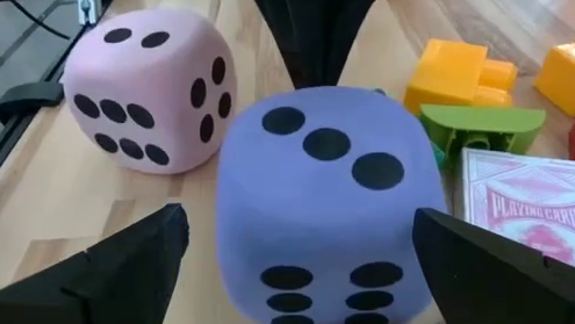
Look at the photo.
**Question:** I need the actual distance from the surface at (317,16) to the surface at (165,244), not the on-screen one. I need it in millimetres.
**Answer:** 127

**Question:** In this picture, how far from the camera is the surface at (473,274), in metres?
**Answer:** 0.083

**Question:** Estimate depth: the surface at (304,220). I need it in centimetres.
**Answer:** 11.5

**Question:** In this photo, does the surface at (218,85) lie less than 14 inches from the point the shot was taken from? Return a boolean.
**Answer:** true

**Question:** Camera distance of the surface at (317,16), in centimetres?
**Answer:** 17.2

